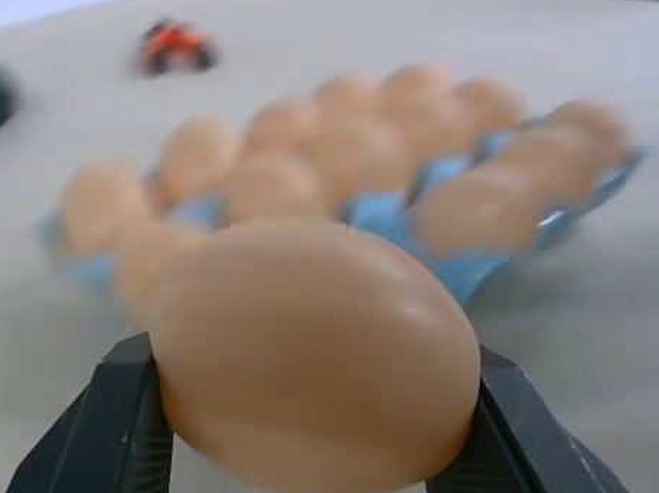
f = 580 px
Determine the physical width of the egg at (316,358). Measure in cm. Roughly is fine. 4 cm.
